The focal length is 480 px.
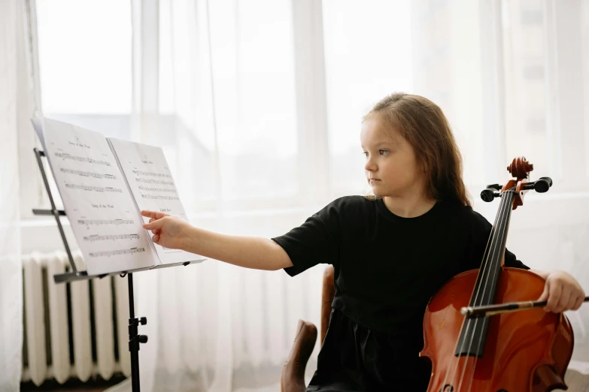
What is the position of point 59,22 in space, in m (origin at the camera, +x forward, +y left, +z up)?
(2.13, 1.04, 0.77)

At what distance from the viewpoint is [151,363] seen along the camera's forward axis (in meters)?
1.88

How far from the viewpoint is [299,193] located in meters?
2.16

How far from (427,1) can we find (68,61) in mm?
1622

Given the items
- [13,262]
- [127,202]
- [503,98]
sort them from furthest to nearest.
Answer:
[503,98], [13,262], [127,202]

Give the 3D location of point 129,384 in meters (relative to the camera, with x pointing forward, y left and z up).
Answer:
(1.97, 0.67, -0.77)

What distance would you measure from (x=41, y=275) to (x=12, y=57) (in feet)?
2.81

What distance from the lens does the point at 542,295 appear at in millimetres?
865

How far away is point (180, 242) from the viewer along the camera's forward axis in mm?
999

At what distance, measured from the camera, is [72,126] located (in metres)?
0.96

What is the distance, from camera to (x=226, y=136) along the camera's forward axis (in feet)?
6.54

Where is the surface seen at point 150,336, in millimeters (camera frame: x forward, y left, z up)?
(1888, 563, -552)

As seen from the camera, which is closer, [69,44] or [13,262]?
[13,262]

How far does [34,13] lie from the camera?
2.08 metres

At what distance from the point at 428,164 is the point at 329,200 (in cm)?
94

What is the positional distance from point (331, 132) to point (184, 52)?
2.29ft

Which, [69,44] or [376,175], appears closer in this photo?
[376,175]

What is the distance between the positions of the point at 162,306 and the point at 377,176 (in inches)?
45.4

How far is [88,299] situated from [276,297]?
2.52 feet

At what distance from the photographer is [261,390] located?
1.98 metres

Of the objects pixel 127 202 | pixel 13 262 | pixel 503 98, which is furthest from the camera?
pixel 503 98

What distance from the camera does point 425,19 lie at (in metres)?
2.13

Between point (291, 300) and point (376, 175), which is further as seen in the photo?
point (291, 300)
